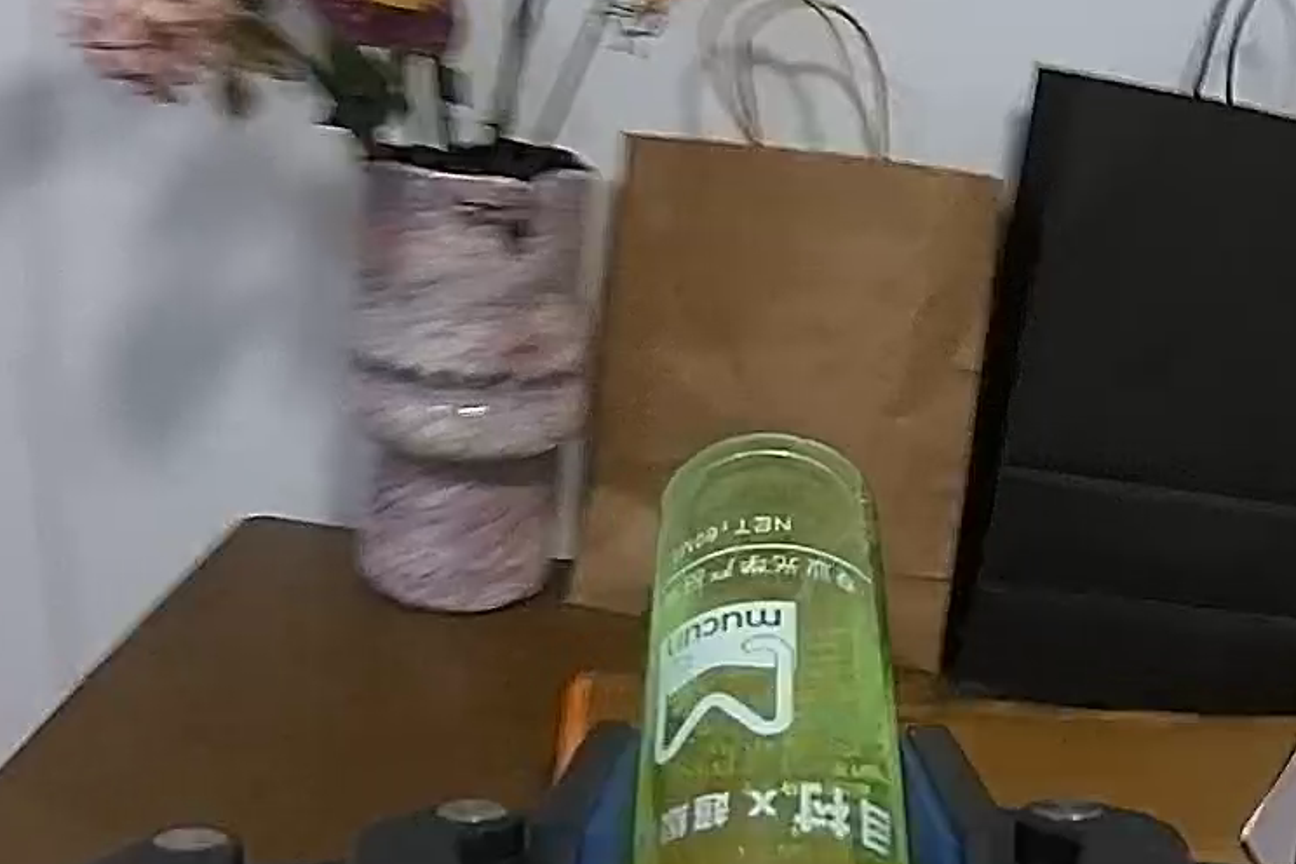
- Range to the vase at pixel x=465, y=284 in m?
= 0.626
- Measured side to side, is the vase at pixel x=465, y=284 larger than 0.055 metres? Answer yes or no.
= yes
